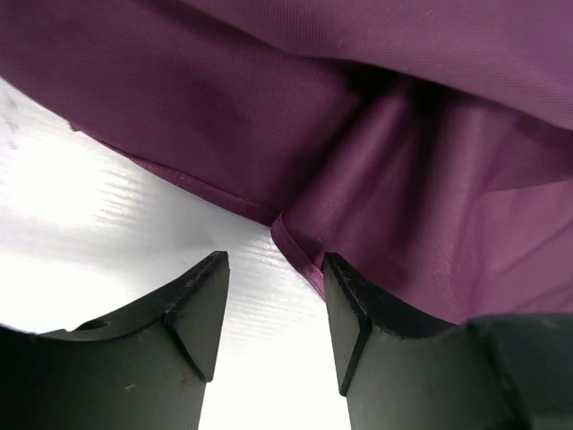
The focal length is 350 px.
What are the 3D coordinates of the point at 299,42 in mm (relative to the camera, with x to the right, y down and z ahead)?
(3, -57, 111)

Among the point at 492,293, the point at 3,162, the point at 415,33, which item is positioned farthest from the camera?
the point at 492,293

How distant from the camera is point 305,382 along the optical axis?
0.21 metres

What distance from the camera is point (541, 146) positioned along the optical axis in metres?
0.17

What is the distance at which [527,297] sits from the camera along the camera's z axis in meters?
0.22

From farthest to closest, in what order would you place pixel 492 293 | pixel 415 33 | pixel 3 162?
1. pixel 492 293
2. pixel 3 162
3. pixel 415 33

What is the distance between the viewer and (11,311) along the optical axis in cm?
14.9

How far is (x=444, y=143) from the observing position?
0.14 m

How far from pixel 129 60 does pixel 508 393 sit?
0.452 feet

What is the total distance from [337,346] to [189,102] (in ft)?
0.34

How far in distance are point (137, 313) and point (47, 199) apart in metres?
0.09

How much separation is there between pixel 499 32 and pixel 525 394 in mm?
115

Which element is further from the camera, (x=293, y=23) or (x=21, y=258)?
(x=21, y=258)

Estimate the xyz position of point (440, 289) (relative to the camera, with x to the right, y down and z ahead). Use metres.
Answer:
(0.072, 0.033, 0.167)

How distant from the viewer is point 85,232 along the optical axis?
144mm

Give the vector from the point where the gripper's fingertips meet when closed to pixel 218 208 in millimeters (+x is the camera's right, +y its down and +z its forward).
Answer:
(-25, -21, 5)

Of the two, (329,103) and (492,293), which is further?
(492,293)

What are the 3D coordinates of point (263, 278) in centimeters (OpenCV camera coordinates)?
(-1.3, 2.9, 17.3)

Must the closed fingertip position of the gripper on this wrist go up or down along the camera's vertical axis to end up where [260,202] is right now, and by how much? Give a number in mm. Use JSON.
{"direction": "up", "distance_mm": 24}

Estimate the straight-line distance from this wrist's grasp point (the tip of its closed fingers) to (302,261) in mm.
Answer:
16

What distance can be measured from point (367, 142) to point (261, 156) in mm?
44

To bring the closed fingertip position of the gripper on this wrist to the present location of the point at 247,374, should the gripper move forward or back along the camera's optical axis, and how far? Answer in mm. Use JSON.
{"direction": "forward", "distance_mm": 45}

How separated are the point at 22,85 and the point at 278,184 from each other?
9.9cm

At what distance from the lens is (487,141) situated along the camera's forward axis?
0.486ft

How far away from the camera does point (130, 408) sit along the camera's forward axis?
65mm

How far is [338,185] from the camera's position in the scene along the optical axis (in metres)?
0.15

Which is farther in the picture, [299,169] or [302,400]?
[302,400]
